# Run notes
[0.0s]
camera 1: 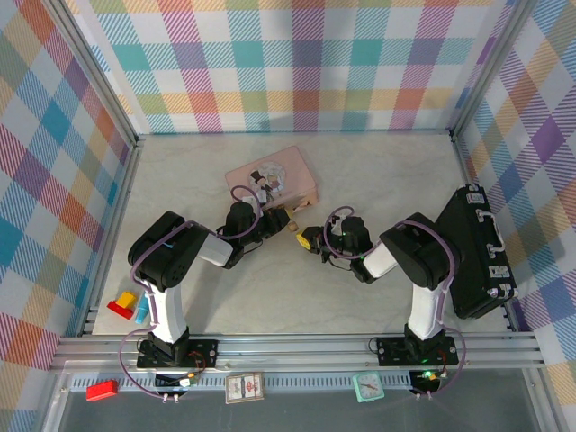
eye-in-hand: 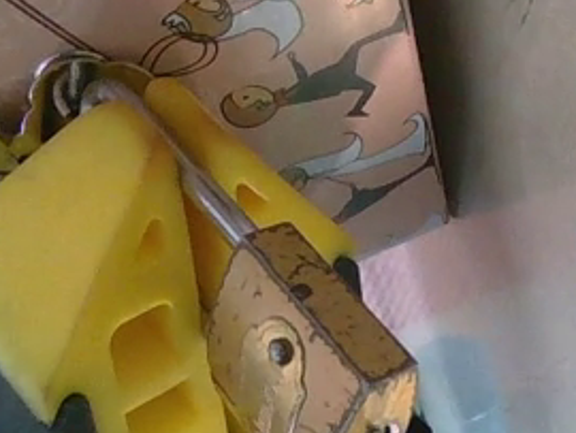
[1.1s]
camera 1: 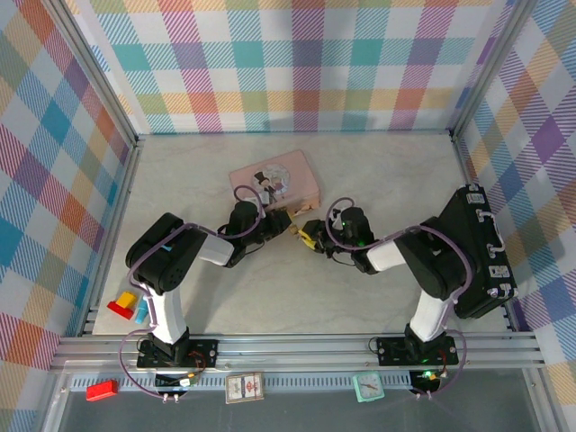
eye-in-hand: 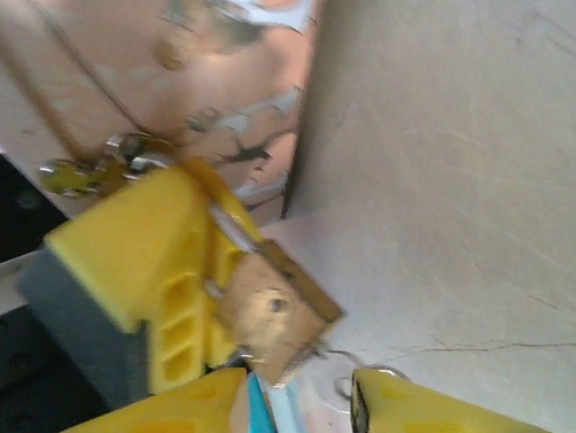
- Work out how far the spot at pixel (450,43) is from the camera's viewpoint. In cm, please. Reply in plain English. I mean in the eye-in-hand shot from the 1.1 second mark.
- Relative to the camera, the spot at pixel (450,43) sits at a depth of 9.8 cm.
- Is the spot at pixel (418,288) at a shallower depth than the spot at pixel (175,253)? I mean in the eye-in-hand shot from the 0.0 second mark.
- no
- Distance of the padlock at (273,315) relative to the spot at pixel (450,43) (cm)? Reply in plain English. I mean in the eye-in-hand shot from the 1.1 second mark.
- The Euclidean distance from the spot at pixel (450,43) to the padlock at (273,315) measures 7.3 cm.
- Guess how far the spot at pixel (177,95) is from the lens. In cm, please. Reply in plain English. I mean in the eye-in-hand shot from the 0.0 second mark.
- The camera depth at the spot at pixel (177,95) is 12.2 cm.
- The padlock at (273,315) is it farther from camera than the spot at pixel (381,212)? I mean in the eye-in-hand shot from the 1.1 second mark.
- no
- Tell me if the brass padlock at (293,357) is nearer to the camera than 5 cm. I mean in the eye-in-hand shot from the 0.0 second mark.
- no
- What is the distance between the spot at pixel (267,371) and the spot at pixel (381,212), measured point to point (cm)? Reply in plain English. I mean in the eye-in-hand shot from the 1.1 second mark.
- The estimated distance from the spot at pixel (381,212) to the spot at pixel (267,371) is 6.5 cm.
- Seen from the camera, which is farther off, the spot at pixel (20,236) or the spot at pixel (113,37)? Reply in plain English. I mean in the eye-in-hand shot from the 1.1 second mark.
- Comparing the spot at pixel (20,236) with the spot at pixel (113,37), the object at greater depth is the spot at pixel (20,236).
